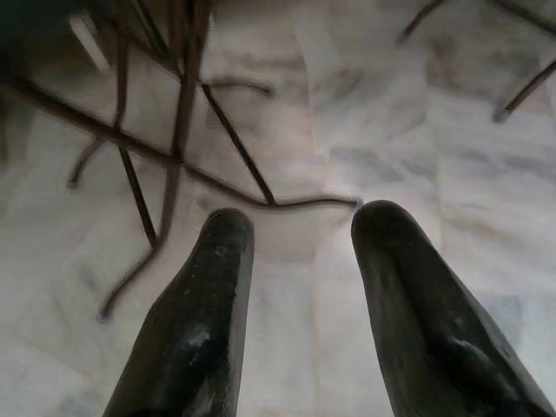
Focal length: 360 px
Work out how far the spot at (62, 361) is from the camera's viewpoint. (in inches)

29.3 inches.

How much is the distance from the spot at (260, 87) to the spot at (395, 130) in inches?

16.6 inches.

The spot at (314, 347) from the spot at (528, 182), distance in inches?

24.7 inches.

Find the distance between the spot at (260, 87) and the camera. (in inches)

41.4 inches.

